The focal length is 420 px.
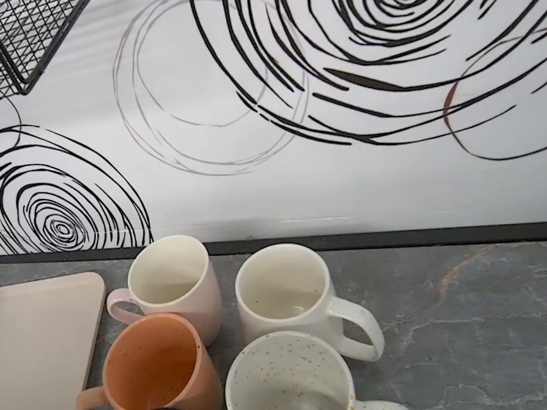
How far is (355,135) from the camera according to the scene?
46.2cm

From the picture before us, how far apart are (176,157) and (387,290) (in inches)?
10.48

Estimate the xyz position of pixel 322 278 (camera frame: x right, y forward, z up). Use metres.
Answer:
(0.038, 0.378, -0.060)

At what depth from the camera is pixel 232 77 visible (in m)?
0.432

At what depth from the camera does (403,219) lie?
0.523 metres

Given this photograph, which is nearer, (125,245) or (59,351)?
(59,351)

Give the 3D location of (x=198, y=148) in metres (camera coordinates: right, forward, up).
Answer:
(-0.089, 0.487, 0.059)

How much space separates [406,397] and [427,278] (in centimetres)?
12.1

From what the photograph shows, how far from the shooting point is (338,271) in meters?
0.482

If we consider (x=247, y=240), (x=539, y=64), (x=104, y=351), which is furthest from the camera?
(x=247, y=240)

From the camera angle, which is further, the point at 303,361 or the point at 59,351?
the point at 59,351

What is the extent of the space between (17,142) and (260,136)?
1.027ft

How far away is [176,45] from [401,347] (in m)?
0.338

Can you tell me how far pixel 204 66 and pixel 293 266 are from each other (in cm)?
20.0

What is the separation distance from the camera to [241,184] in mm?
514

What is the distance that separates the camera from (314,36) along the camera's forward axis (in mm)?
404

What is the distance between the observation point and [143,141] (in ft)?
1.595

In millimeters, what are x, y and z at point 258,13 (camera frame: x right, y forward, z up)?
(-18, 394, 153)

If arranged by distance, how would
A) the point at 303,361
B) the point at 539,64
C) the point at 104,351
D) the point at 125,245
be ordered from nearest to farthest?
the point at 303,361 < the point at 539,64 < the point at 104,351 < the point at 125,245

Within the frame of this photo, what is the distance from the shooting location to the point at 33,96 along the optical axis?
458mm

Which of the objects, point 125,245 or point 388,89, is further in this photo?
point 125,245

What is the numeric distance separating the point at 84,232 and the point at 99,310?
157 millimetres

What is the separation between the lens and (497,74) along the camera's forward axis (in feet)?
1.371
